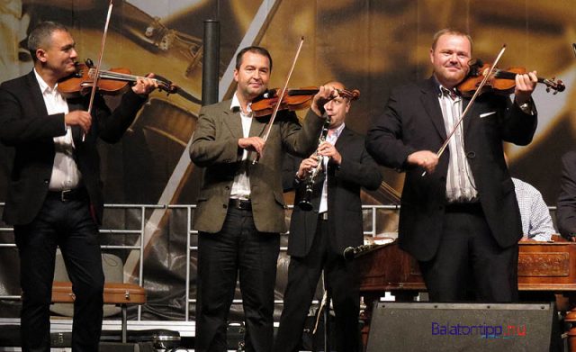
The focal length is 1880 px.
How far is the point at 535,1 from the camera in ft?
45.4

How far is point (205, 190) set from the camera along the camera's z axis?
9.34 meters

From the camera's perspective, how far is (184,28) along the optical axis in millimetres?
14080

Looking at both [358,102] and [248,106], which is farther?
[358,102]

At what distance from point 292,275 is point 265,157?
4.42 ft

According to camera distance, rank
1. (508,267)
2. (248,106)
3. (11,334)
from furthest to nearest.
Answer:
(11,334), (248,106), (508,267)

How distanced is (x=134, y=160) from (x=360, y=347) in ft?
12.6

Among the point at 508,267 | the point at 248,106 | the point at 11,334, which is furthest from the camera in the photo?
the point at 11,334

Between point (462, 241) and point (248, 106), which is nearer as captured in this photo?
point (462, 241)

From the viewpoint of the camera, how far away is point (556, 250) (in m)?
8.87

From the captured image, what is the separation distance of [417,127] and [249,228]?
1.25 metres

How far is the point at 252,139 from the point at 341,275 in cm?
179

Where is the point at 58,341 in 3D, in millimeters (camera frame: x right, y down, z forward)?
(-1465, 1059, 12026)

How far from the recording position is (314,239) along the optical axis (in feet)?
34.4

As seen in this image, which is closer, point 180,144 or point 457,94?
point 457,94

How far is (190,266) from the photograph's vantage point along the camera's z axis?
13.9m

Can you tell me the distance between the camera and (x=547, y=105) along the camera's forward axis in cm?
1370

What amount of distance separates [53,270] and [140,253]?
4424 mm

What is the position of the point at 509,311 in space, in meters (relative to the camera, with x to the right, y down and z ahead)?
(0.84, 0.51, 7.12)

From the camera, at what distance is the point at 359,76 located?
1388 cm

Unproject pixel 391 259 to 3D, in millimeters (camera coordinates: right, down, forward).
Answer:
(522, 420, 9437)

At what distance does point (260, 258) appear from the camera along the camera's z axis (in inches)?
364

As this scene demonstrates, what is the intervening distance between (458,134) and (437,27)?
5.56m
